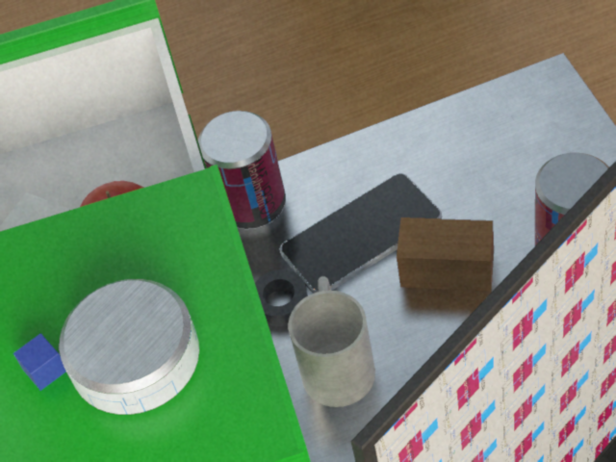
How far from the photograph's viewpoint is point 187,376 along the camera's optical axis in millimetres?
848

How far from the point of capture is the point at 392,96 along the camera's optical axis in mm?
2375

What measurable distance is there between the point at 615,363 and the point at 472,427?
209 millimetres

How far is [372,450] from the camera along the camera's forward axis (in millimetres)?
707

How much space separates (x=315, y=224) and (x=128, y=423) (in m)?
0.561

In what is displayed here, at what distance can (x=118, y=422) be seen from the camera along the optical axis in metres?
0.846

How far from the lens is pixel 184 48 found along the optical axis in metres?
2.514

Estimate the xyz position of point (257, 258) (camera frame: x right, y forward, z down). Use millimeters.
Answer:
(-52, 1373, 28)

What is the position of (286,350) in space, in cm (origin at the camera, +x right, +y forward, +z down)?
(-2.1, 130.3, 11.7)

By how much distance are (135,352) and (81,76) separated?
0.357 metres

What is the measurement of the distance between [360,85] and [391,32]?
13.8 centimetres

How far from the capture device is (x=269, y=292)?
134.0 cm

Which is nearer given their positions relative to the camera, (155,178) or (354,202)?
(155,178)

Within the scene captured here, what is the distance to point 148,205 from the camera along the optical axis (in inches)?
37.30

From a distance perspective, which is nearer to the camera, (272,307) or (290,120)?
(272,307)

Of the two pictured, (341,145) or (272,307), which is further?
(341,145)

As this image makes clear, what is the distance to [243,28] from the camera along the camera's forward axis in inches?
99.44
